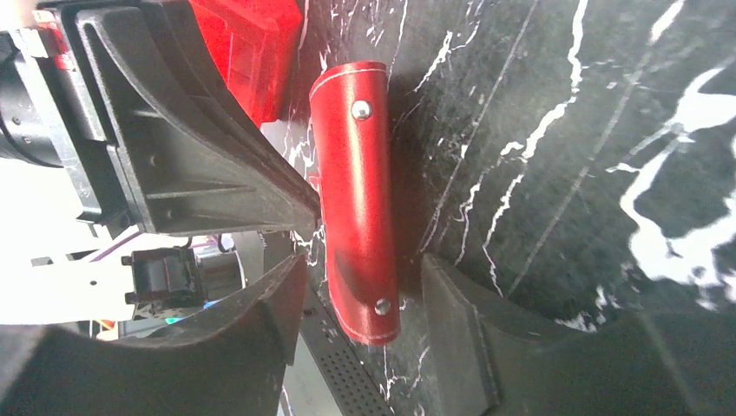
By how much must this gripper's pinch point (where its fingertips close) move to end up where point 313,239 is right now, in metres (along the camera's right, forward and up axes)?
(-0.039, 0.129, -0.001)

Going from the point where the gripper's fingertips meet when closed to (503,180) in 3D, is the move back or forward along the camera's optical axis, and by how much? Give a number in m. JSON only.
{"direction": "back", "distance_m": 0.034}

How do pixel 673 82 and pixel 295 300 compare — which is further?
pixel 295 300

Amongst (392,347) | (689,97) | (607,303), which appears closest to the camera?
(689,97)

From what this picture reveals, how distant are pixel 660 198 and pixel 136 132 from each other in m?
0.181

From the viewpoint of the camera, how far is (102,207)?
6.54 inches

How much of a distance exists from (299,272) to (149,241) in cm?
42.0

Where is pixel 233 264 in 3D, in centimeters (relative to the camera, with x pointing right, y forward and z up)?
(-18.0, 49.8, -7.0)

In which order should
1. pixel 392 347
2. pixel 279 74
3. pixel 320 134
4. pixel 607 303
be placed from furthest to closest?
pixel 279 74, pixel 392 347, pixel 320 134, pixel 607 303

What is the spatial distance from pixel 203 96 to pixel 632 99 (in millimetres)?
164

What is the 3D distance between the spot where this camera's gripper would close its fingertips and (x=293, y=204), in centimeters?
5.2

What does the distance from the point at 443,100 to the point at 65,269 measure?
1.480 feet

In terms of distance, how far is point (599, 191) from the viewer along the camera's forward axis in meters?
0.090

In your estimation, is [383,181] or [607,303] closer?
[607,303]

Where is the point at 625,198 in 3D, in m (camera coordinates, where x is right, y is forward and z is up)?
(0.059, 0.086, 0.003)

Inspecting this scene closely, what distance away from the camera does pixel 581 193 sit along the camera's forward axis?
0.309 ft

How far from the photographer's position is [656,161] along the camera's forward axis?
0.258 ft

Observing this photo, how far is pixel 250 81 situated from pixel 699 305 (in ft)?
0.784

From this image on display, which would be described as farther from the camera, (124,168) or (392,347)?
(392,347)

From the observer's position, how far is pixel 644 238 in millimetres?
83

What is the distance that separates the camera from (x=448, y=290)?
0.099 m

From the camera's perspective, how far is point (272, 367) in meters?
0.091

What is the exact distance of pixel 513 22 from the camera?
10.4 cm

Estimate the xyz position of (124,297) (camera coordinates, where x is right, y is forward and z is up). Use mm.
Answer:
(-272, 415, -96)

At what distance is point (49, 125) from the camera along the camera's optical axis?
14.8 cm

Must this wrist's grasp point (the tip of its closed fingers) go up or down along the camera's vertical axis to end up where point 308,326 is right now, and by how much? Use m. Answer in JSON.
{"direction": "down", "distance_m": 0.060}

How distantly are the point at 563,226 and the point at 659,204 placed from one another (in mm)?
23
